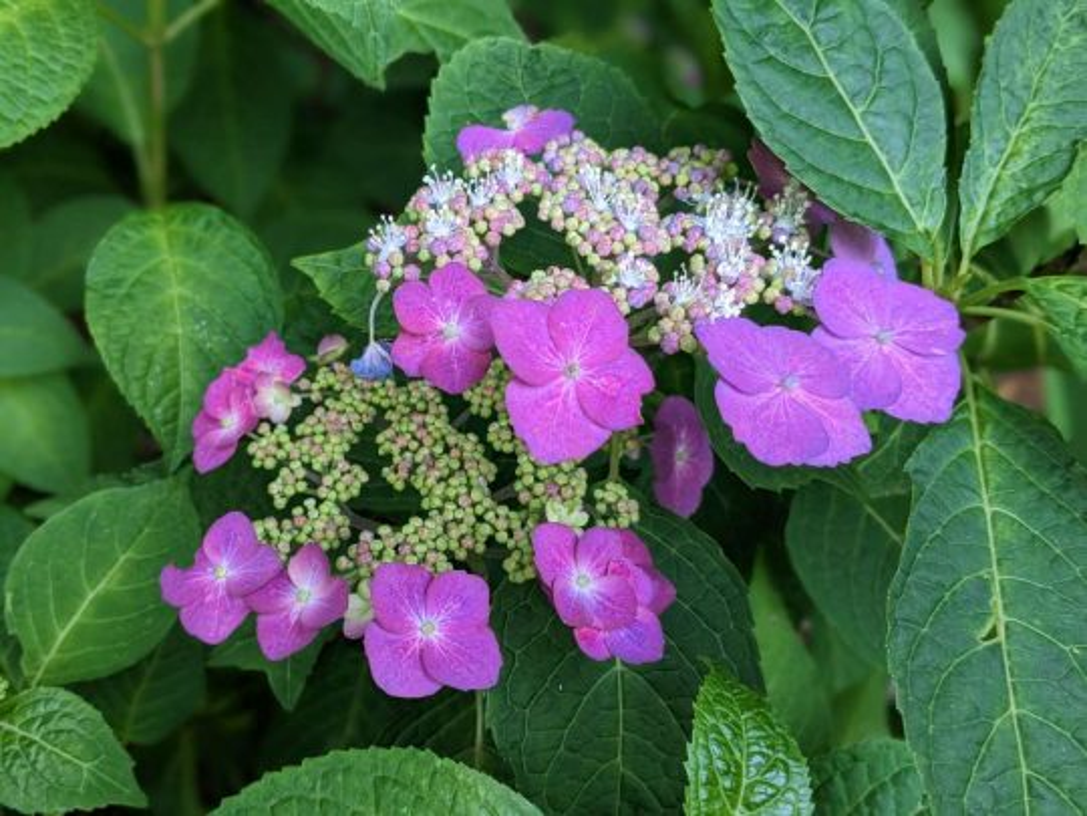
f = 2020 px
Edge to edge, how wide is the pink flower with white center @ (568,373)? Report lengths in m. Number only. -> 0.026
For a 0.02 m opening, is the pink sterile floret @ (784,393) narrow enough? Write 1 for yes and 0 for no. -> 0
